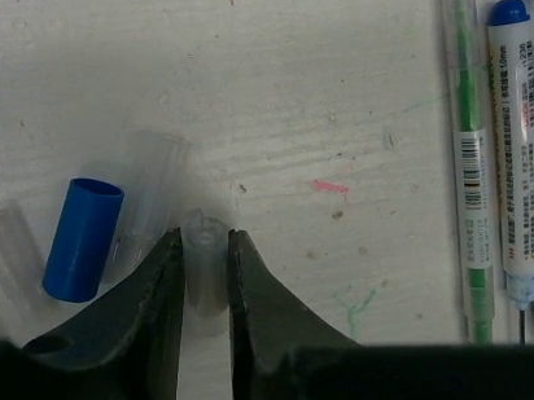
The straight-line distance between the gripper tips and the blue cap near (88,216) is 3.7 cm.
The straight-line distance between the gripper tips and the green pen near (463,48) is 9.5 cm.
